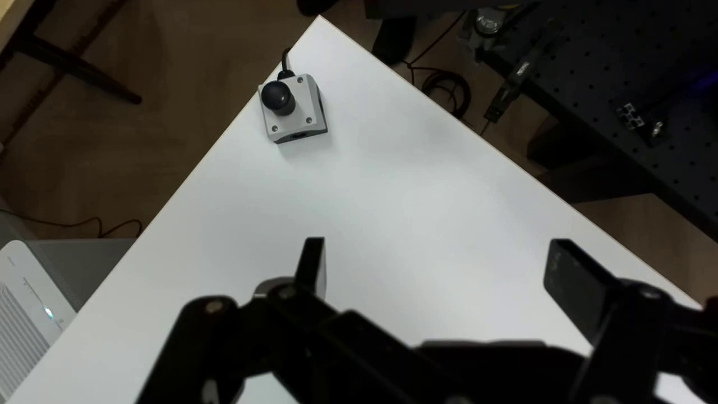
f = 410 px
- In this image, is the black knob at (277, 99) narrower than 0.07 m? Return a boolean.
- True
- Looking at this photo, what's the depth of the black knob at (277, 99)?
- 0.518 m.
